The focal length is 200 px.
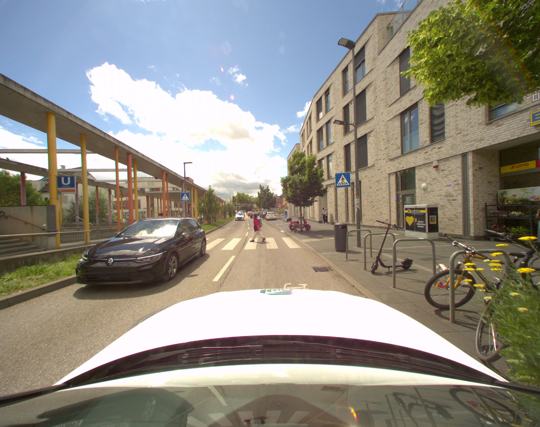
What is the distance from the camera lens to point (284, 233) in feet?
48.9

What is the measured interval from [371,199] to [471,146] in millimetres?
6941

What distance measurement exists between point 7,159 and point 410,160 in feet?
98.5

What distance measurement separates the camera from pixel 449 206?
30.4 feet

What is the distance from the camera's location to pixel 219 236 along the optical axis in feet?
44.9

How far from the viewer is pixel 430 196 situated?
10232 millimetres

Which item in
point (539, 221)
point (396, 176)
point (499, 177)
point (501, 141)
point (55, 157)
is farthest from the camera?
point (396, 176)

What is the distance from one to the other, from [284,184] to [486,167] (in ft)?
35.4

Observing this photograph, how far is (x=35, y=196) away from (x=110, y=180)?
967cm

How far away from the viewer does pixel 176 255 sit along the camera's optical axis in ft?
16.4

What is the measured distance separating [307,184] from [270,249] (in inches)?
272

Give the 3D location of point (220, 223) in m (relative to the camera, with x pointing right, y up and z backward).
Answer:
(-6.51, -1.36, -24.84)

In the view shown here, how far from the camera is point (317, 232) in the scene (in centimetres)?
1418

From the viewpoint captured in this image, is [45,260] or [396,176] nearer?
[45,260]

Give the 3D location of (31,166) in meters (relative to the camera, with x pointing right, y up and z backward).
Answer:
(-21.92, 4.06, -18.25)

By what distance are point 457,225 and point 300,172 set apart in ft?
32.9

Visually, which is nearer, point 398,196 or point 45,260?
point 45,260

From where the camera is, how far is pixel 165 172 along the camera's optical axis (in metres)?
21.9

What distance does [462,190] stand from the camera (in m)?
8.66

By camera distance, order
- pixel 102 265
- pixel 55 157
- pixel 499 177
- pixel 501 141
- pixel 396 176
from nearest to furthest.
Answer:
pixel 102 265
pixel 501 141
pixel 499 177
pixel 55 157
pixel 396 176

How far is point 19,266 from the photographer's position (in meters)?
5.02

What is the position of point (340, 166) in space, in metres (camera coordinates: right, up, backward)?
(6.18, 4.18, -18.72)

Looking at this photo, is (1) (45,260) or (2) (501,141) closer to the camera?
(1) (45,260)
